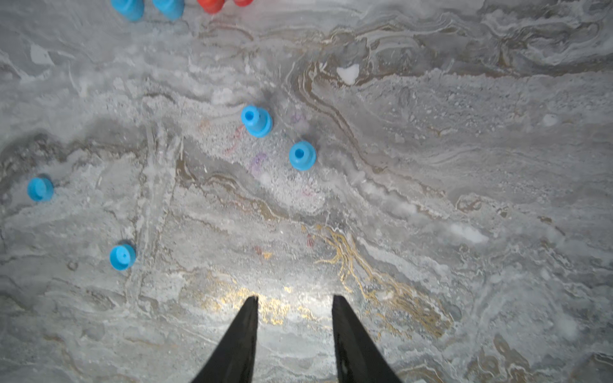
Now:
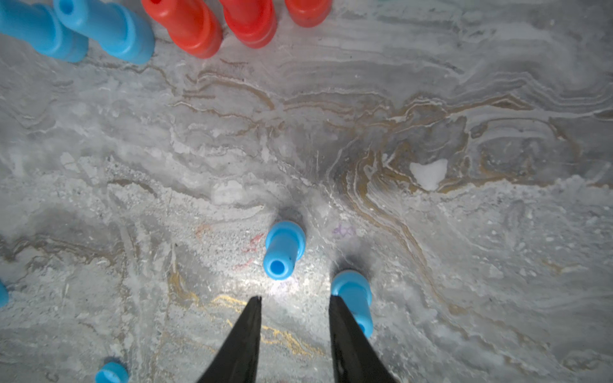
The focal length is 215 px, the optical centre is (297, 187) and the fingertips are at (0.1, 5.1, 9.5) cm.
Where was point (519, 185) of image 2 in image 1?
[404, 77]
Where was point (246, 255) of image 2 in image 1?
[233, 141]
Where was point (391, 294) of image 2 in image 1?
[332, 162]
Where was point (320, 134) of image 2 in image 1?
[281, 54]
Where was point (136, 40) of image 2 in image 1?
[174, 1]
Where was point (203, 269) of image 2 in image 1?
[202, 155]
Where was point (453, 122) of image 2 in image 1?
[359, 41]
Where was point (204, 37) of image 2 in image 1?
[213, 0]
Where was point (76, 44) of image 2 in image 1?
[139, 6]
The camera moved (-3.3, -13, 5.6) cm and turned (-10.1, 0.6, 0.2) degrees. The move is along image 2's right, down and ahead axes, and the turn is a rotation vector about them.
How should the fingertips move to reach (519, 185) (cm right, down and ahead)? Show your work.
Match in image 1: (404, 77)
Lens distortion: small
With the camera's turn undone = (404, 77) rotated by (10.1, -0.6, -0.2) degrees = (413, 24)
Disparity in y = 24 − 185 = -161 px
Pixels from centre = 24 − 187 = -163 px
Depth = (focal length × move down − pixels from centre × move ahead) / disparity = (215 × (-13) − (-163) × 5.6) / (-161) = (-2795 − (-912.8)) / (-161) = -1882.2 / (-161) = 11.7 cm
Right of the camera = (x − centre x) × depth / focal length = (519 − 297) × 11.7 / 215 = 12.1 cm
Down from the camera = (y − centre y) × depth / focal length = (185 − 187) × 11.7 / 215 = -0.1 cm
From the fingertips = (right, down, depth) − fingertips = (12.1, -0.1, 11.7) − (0.1, 5.1, 9.5) = (12.0, -5.2, 2.2) cm
Between the fingers? no
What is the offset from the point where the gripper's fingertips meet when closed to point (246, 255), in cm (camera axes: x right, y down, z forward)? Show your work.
Match in image 1: (233, 141)
Lens distortion: small
With the camera's turn undone = (233, 141) rotated by (10.1, -0.6, -0.2) degrees = (227, 99)
Disparity in y = 99 − 255 = -156 px
Pixels from centre = 99 − 187 = -88 px
Depth = (focal length × move down − pixels from centre × move ahead) / disparity = (215 × (-13) − (-88) × 5.6) / (-156) = (-2795 − (-492.8)) / (-156) = -2302.2 / (-156) = 14.8 cm
Right of the camera ≈ -3.5 cm
Down from the camera ≈ 4.4 cm
From the fingertips = (right, down, depth) − fingertips = (-3.5, 4.4, 14.8) − (0.1, 5.1, 9.5) = (-3.6, -0.7, 5.3) cm
Between the fingers? no
